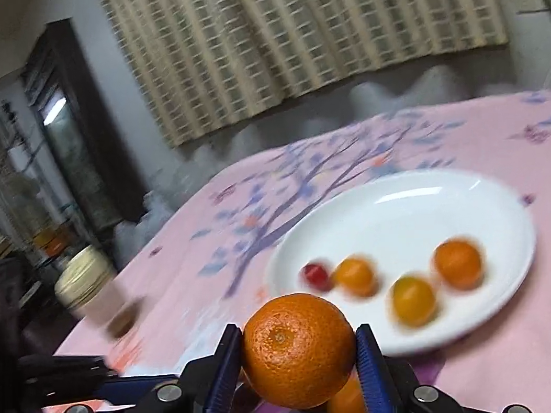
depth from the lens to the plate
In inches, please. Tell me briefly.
13.6 inches or so.
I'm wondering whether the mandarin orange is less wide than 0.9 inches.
no
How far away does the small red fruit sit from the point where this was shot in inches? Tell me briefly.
Somewhere near 11.6 inches.
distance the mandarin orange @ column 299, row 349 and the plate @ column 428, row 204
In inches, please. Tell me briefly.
Estimated: 11.6 inches.
